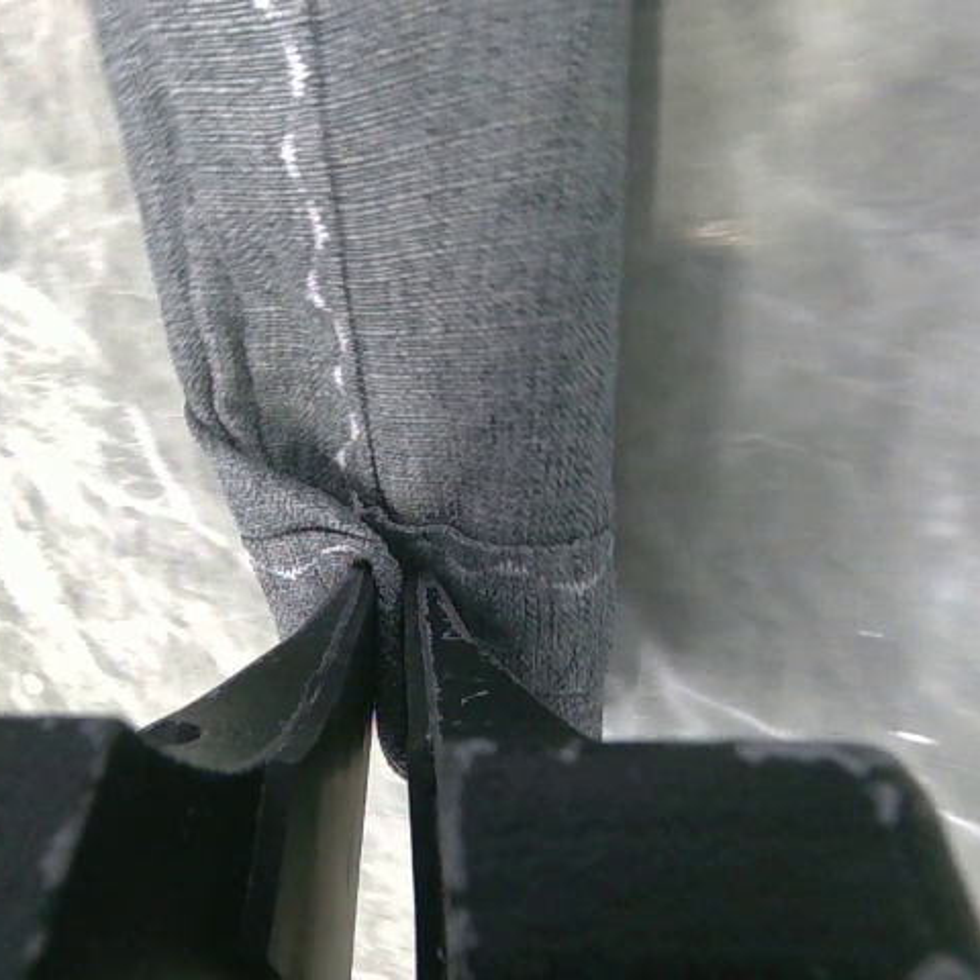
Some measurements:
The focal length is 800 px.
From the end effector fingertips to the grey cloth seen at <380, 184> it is 7.1 cm.
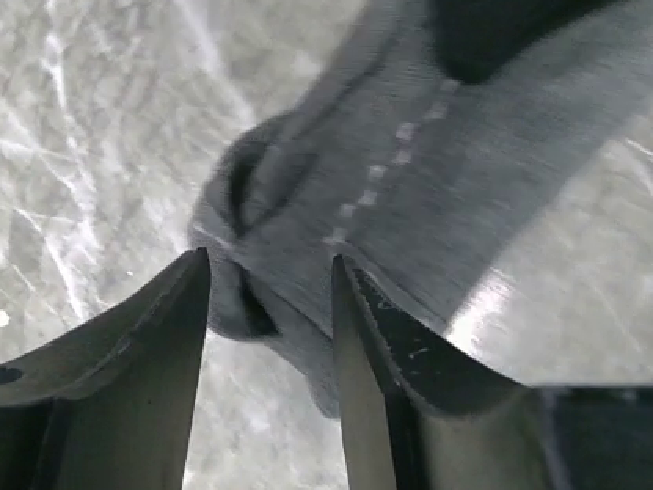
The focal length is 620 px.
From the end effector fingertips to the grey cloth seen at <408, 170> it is 6.6 cm.
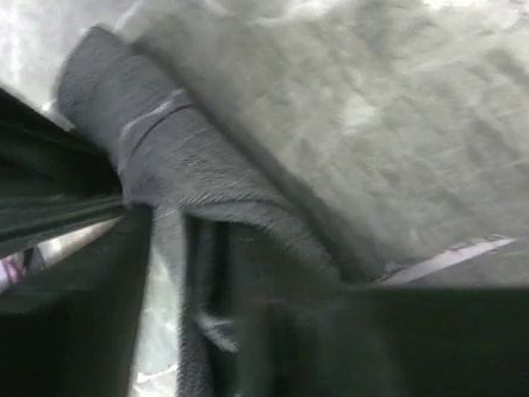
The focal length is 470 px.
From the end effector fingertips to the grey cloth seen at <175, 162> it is 1.8 cm.
